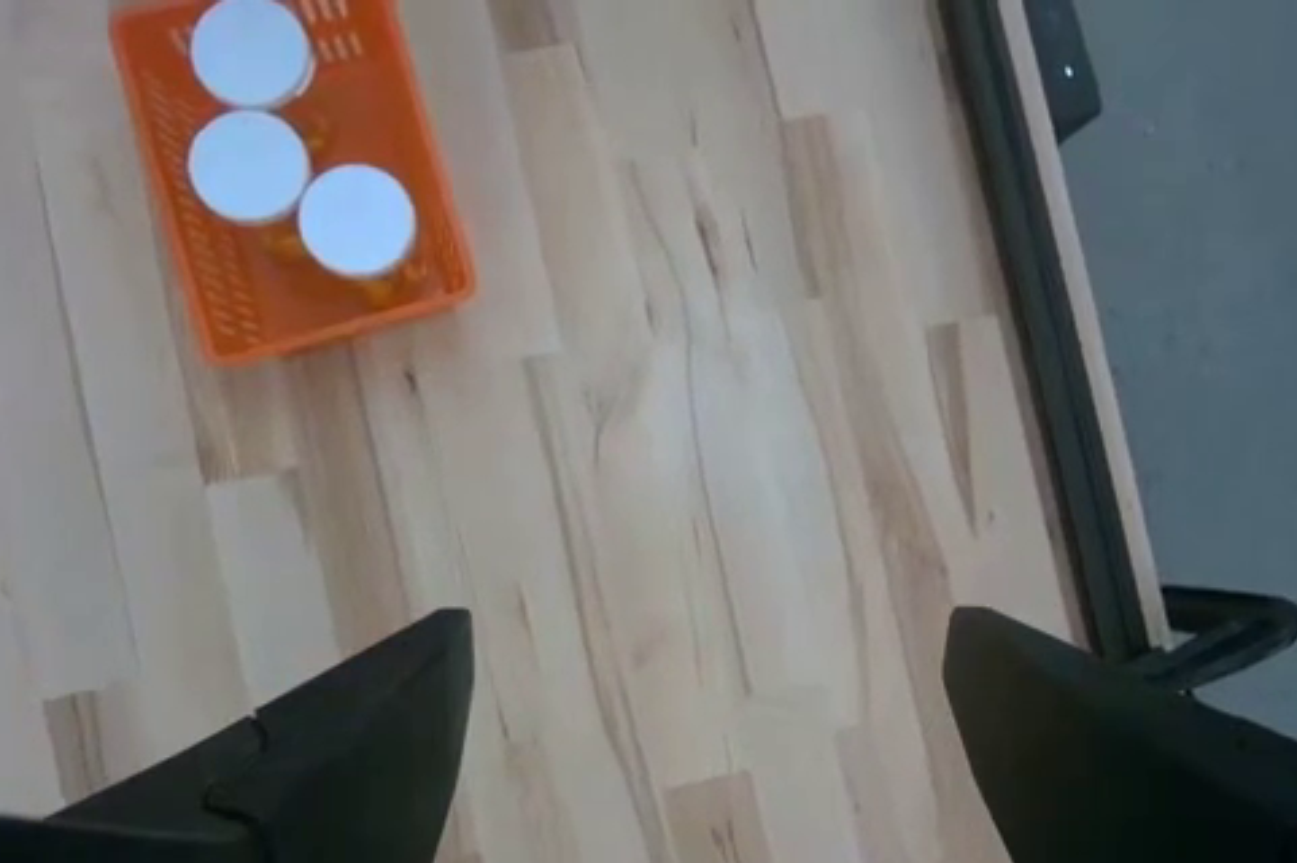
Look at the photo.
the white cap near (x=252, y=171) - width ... 4 cm
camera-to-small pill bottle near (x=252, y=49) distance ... 34 cm
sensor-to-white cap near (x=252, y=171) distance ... 34 cm
